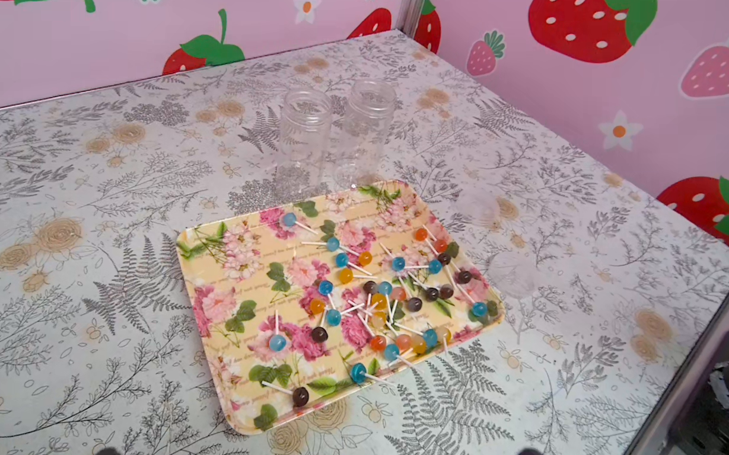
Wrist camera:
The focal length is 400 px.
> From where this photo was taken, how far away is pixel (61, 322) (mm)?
It's roughly 318 mm from the lens.
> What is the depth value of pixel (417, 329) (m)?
Somewhere near 0.393 m.
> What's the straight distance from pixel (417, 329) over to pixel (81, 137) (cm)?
Straight line: 45.2 cm.
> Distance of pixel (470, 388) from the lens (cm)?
It's roughly 37.0 cm from the lens.
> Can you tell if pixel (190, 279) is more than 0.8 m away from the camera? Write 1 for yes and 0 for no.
0
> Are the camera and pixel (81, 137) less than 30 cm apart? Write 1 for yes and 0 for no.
0
